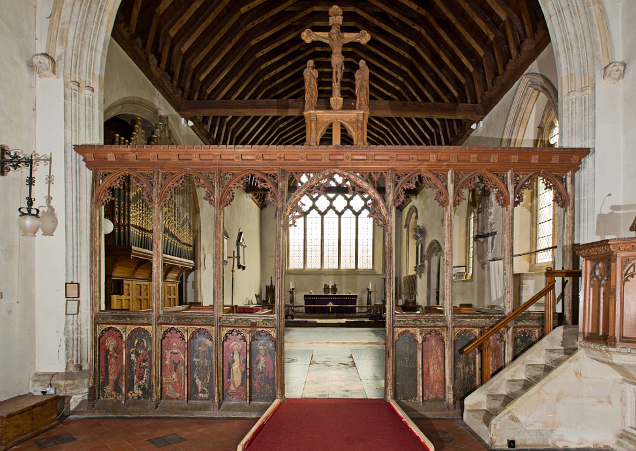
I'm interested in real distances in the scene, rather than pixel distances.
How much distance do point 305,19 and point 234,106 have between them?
2.27 meters

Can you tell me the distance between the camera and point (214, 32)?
854cm

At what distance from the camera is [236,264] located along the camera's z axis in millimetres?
14434

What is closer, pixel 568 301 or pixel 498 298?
pixel 568 301

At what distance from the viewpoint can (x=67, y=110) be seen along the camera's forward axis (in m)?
5.27

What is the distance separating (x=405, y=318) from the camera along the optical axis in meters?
5.15

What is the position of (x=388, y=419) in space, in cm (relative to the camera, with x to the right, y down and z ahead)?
(62, 172, 435)

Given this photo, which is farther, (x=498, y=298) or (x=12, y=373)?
(x=498, y=298)

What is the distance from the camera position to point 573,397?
4136mm

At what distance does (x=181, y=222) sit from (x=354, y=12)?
5.58 m

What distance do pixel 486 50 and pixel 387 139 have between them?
7991 mm

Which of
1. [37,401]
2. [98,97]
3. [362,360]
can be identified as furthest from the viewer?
[362,360]

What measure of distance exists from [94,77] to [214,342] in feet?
10.5

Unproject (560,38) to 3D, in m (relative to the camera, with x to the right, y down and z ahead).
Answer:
(2.63, -2.02, 5.36)

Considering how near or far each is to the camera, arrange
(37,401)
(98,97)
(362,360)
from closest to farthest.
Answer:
(37,401) < (98,97) < (362,360)

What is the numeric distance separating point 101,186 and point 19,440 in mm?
2477

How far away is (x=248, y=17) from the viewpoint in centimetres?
884

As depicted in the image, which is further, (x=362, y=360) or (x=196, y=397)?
(x=362, y=360)

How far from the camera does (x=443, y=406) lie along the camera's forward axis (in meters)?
5.09

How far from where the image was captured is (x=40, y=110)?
5.25 meters

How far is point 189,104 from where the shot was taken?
9.66 metres

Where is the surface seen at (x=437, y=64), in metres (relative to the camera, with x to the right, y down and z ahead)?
(2.35, -3.18, 9.75)

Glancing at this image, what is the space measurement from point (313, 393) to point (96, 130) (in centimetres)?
384
